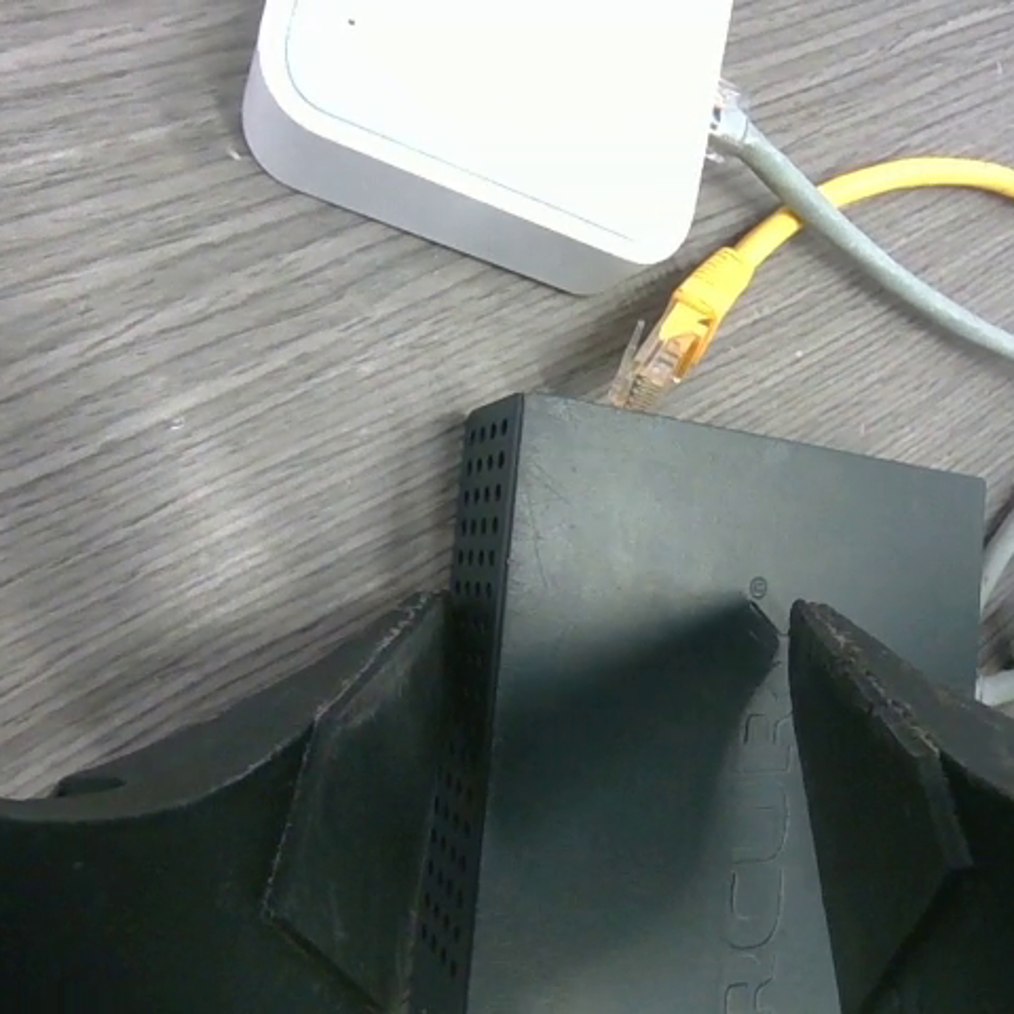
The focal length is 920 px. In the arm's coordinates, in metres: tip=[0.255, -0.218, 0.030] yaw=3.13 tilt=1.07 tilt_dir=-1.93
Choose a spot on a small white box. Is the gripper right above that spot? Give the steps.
Small white box: at (484, 121)
Where the gripper would land: (622, 621)
Error right in the image ≈ -0.029 m
Error up in the image ≈ 0.074 m
Image right, in the arm's axes = (cos(yaw), sin(yaw)) = (cos(3.13), sin(3.13)) = (-1.000, 0.012)
Image up, in the arm's axes = (-sin(yaw), cos(yaw)) = (-0.012, -1.000)
Move = error right × image right + error up × image up = -0.029 × (-1.000, 0.012) + 0.074 × (-0.012, -1.000) = (0.028, -0.074) m
Target = tip + move = (0.255, -0.218) + (0.028, -0.074) = (0.283, -0.292) m
Distance to move = √(0.028² + (-0.074)²) = 0.079 m
Lined up (within 0.02 m)? 0.079 ≥ 0.02, so no
